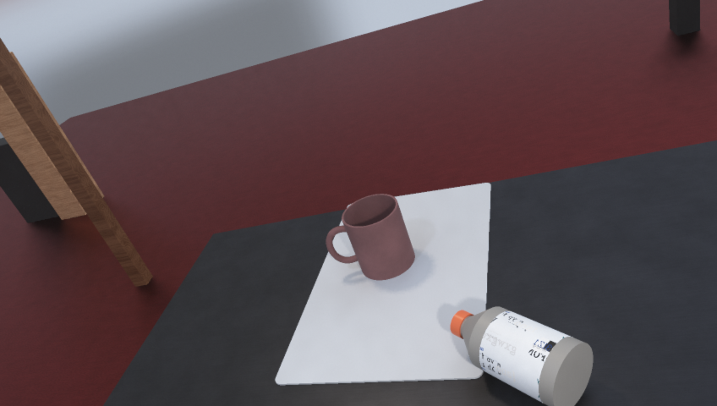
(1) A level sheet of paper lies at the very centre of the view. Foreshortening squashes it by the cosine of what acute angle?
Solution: Approx. 61 deg
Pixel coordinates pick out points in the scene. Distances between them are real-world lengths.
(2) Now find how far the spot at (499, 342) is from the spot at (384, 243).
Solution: Approx. 10.0 in
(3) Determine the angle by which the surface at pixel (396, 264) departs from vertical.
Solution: Approx. 0 deg
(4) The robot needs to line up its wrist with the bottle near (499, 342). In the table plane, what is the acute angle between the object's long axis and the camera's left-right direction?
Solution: Approx. 49 deg
